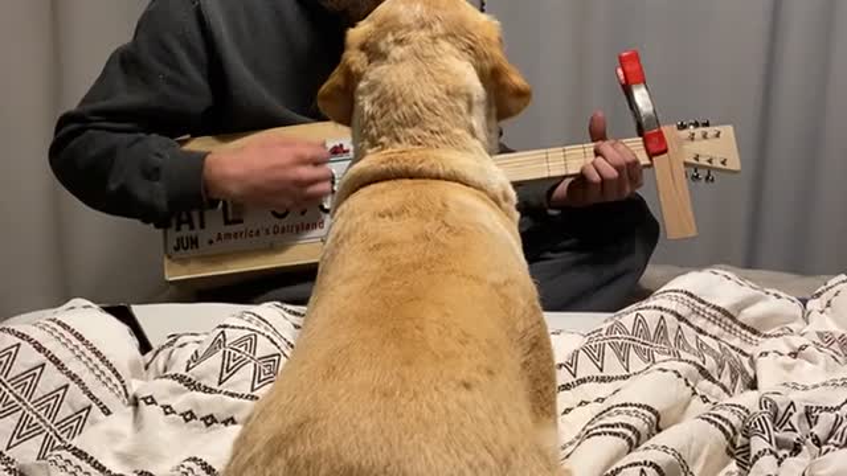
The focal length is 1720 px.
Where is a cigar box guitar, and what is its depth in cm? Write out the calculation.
Pixel: (303, 230)
Edges: (164, 238), (732, 135)
Size in the image = √((732 - 164)² + (238 - 135)²) = 577 px
True size ≈ 86.0 cm
Distance = focal length · true size / size in the image = 1720 · 86.0 / 577 = 256.4 cm
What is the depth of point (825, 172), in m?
3.110
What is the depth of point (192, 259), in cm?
257.7
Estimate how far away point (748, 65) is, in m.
3.111
